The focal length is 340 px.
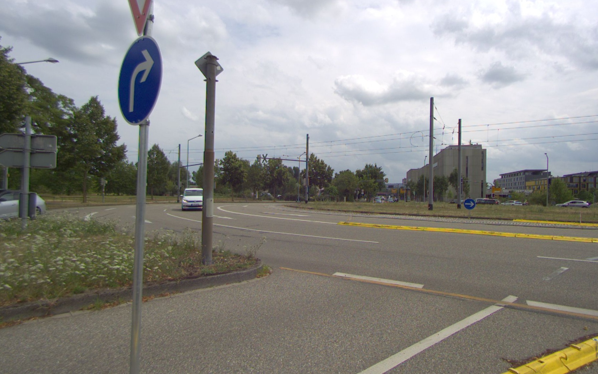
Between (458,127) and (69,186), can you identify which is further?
(69,186)

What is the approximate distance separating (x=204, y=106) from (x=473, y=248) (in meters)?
7.08

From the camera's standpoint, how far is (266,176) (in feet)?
231

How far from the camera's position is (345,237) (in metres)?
9.89

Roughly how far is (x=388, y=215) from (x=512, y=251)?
9.46m

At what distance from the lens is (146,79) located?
2.22 meters

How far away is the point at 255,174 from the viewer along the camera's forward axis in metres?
76.6

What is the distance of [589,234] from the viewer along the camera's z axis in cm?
1088

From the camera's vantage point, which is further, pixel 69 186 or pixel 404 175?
pixel 69 186

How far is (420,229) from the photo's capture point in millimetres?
12169

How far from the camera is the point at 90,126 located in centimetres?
3460

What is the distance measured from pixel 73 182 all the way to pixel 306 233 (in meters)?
82.7

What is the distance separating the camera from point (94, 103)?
37720 millimetres

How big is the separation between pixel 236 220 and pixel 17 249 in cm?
853

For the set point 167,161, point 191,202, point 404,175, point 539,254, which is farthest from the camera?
point 404,175

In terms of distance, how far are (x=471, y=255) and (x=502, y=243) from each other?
2384 millimetres

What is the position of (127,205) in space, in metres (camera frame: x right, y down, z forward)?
(-13.39, 1.37, 26.62)

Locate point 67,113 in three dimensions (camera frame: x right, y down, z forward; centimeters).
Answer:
(-2384, -722, 3510)

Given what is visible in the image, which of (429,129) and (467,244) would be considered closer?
(467,244)

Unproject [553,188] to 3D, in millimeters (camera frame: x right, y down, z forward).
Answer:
(53261, 342, 72251)

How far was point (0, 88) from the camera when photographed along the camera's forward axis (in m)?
18.1

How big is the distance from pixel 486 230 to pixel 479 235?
1.83 meters

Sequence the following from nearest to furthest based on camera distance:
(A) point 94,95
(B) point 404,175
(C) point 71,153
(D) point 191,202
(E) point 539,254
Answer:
(E) point 539,254 < (D) point 191,202 < (C) point 71,153 < (A) point 94,95 < (B) point 404,175
